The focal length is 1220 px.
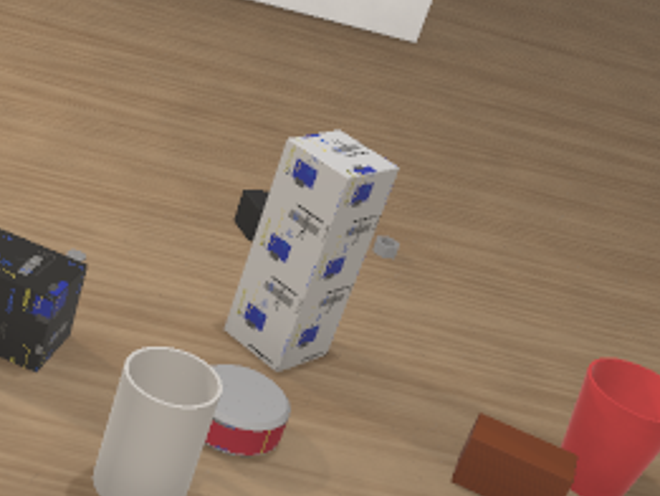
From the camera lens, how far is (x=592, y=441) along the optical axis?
1.062m

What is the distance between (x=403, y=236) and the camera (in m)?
1.437

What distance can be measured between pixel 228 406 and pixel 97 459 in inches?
4.91

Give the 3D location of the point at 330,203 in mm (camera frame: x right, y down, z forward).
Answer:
(-1, -37, 1029)

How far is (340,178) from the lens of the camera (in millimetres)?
1018

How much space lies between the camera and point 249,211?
1304 millimetres

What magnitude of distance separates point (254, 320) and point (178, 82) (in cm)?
62.1

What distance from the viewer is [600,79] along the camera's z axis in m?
2.272

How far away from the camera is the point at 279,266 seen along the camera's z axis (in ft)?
3.534

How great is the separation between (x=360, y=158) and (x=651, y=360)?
1.581 feet

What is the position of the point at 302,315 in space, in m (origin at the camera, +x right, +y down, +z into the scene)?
(-0.025, 0.059, 1.078)

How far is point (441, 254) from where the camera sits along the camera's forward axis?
4.685 feet

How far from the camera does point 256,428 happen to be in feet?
3.158

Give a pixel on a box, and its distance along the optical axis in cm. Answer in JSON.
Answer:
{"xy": [309, 246], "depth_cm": 105.1}

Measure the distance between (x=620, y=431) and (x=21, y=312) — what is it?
1.656 feet
